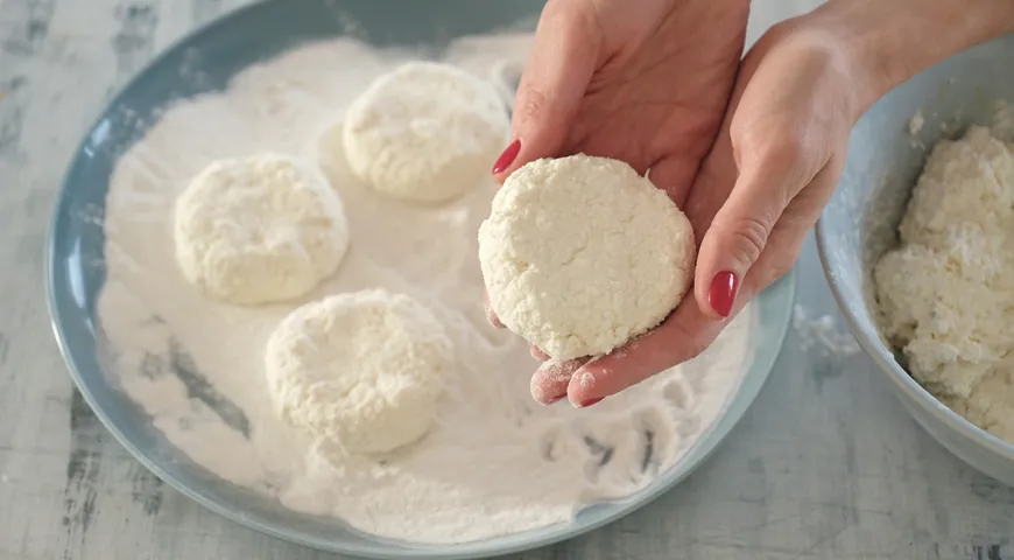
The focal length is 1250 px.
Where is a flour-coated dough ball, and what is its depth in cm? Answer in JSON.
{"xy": [584, 256], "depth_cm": 41.8}
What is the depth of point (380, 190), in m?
0.564
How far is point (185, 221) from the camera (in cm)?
53.4
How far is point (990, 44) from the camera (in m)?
0.505
